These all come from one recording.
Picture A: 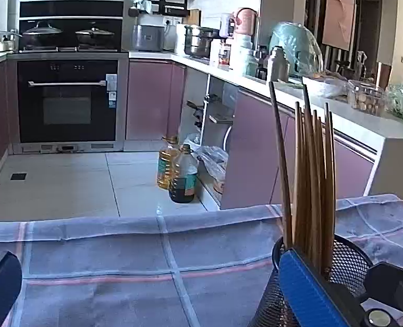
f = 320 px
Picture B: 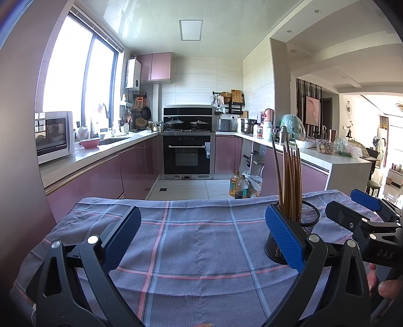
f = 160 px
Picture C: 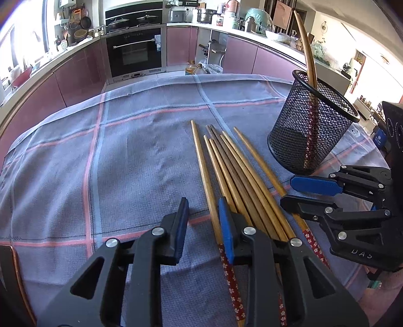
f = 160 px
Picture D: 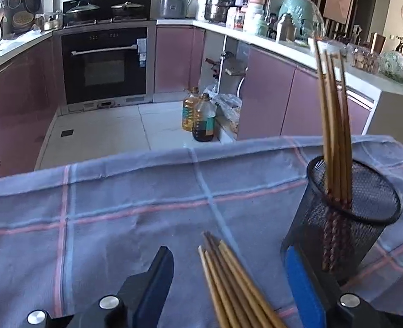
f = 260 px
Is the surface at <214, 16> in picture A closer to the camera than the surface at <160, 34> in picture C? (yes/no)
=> No.
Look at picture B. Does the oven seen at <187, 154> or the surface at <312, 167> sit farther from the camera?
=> The oven seen at <187, 154>.
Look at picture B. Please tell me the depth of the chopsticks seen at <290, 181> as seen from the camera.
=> Around 264 millimetres.
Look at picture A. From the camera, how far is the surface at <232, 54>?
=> Around 1875 millimetres.
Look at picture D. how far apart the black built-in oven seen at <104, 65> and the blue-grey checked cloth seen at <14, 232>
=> Around 2187 millimetres.
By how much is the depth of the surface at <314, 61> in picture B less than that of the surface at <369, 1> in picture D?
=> 1187 millimetres.
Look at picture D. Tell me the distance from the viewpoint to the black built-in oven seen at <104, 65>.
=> Around 2079 millimetres.
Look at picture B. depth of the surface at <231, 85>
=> Around 2819 millimetres.
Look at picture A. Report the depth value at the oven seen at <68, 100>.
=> Around 2216 millimetres.
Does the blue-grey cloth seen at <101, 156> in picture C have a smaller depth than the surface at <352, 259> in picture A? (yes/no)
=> Yes.
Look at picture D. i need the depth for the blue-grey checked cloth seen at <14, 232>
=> Around 217 millimetres.
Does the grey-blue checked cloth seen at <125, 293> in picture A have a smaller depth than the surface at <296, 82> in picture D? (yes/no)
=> Yes.
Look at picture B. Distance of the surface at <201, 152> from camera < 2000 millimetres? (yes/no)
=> No.
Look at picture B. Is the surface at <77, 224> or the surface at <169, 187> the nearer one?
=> The surface at <77, 224>.
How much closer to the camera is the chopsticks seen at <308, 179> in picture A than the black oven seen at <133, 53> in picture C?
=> 1326 millimetres.
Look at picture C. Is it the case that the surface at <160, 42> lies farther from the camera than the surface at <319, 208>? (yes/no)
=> Yes.
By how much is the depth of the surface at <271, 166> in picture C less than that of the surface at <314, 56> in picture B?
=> 1579 millimetres.
